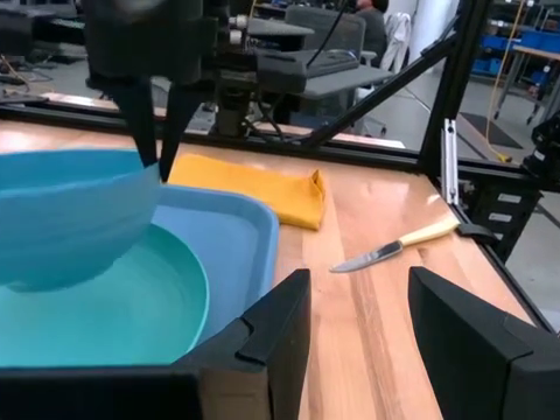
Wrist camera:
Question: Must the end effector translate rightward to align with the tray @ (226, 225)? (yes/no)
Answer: no

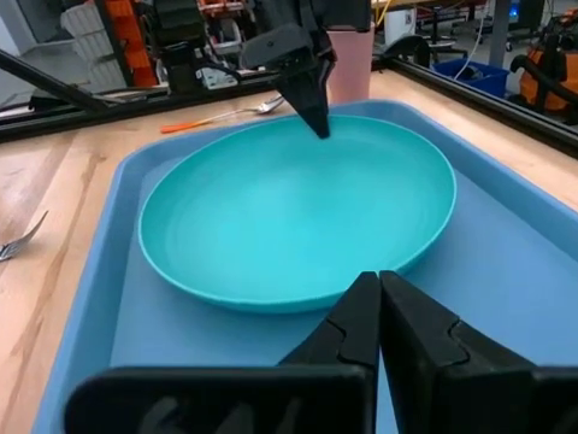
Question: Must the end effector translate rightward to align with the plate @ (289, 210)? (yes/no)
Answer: no

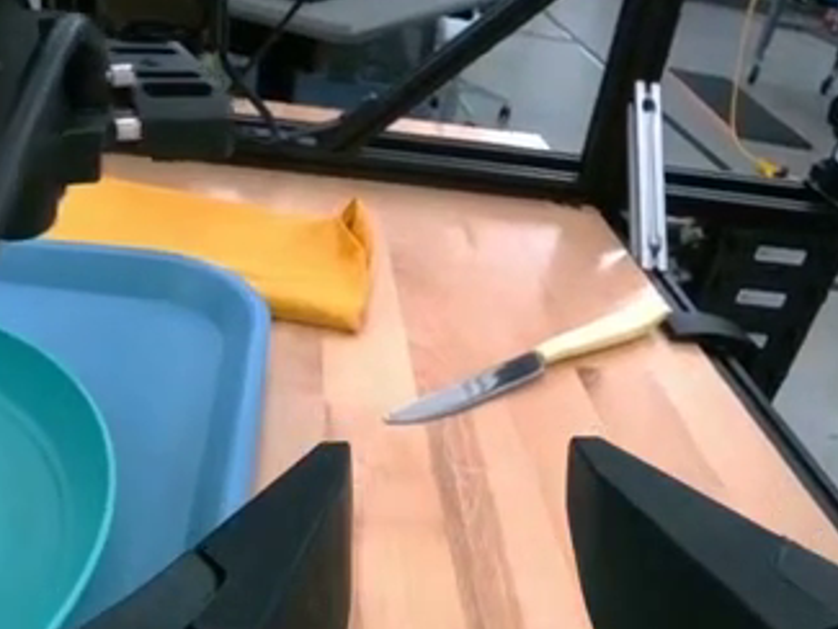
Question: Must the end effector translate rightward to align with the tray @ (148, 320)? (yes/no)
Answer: no

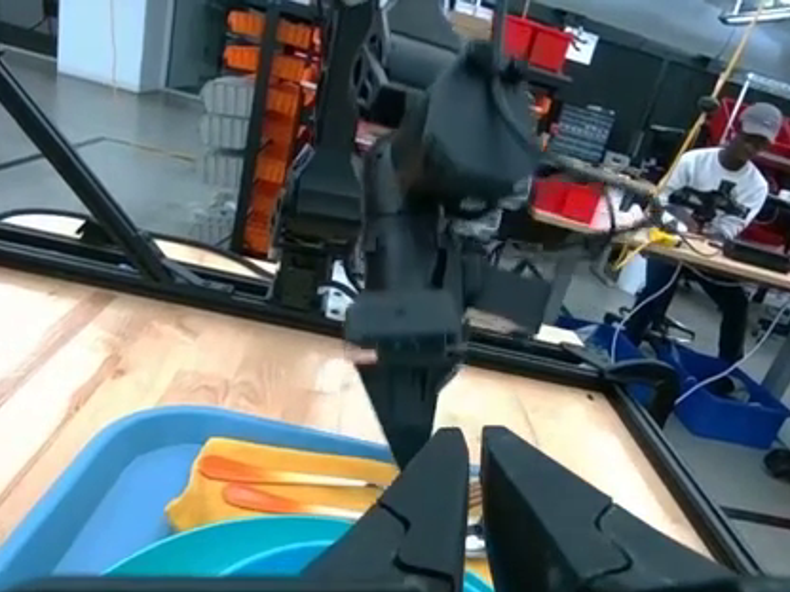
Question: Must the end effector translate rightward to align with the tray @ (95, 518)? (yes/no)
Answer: no

